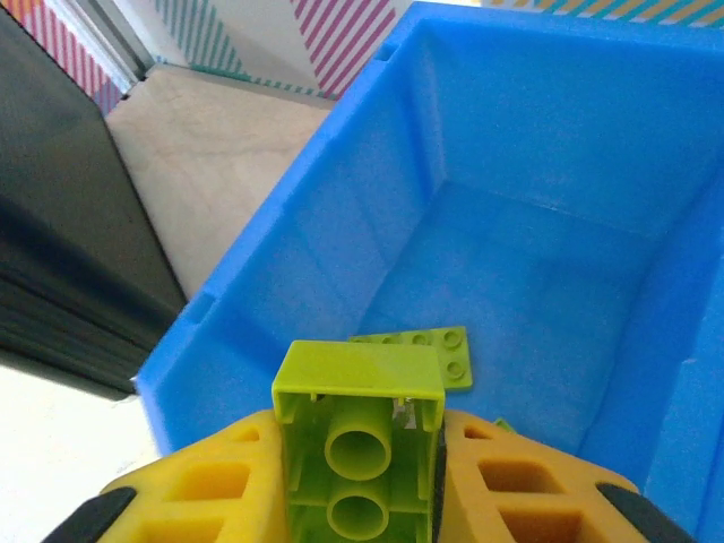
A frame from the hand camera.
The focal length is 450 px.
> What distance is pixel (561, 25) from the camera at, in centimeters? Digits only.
17.3
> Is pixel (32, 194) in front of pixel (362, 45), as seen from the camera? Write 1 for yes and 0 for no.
1
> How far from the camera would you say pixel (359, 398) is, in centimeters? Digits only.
8.5
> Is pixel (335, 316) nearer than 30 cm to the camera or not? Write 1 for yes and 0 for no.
1
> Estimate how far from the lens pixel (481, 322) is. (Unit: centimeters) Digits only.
24.0
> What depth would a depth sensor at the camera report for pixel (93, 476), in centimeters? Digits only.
25.5
